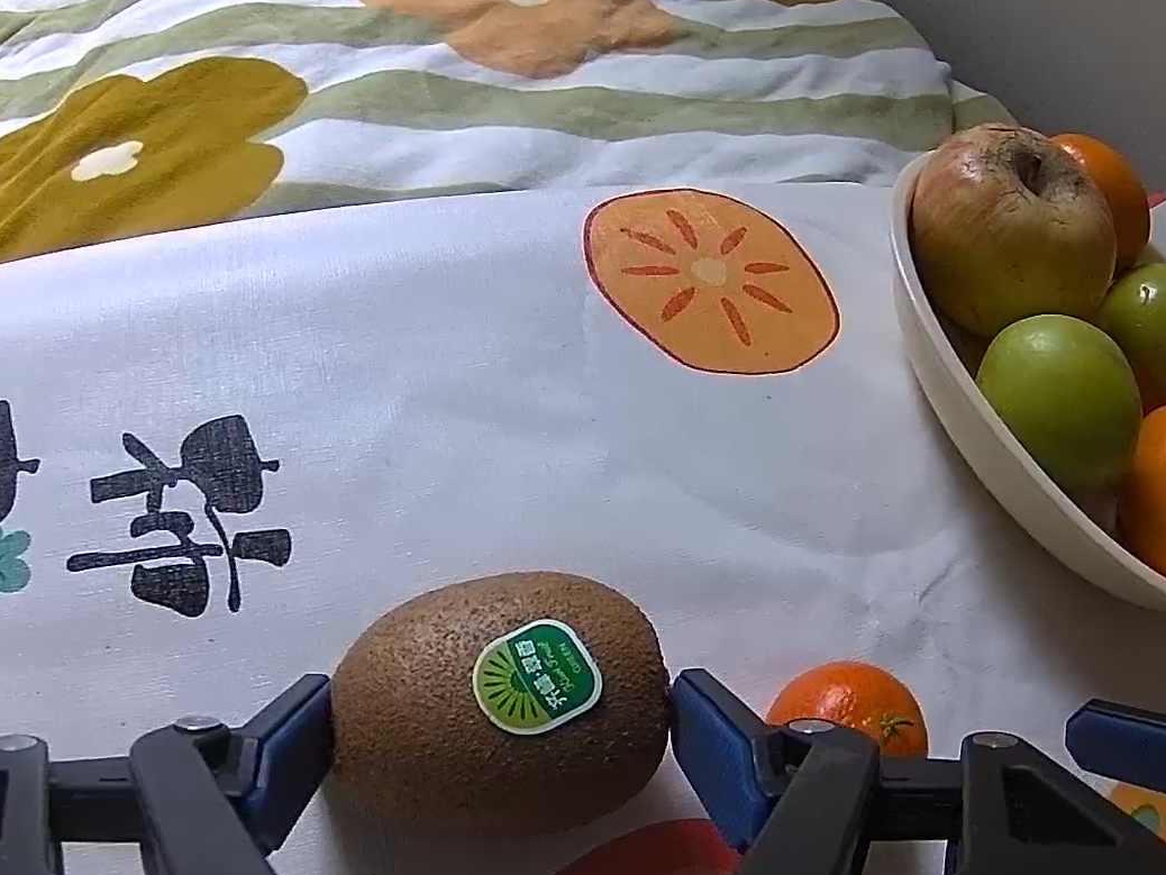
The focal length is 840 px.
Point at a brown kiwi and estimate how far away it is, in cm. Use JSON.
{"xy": [504, 720], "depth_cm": 12.9}
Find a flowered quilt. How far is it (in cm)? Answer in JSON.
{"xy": [294, 36], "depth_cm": 59.3}
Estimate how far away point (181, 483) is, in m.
0.188
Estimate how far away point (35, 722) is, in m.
0.154
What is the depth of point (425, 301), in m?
0.228
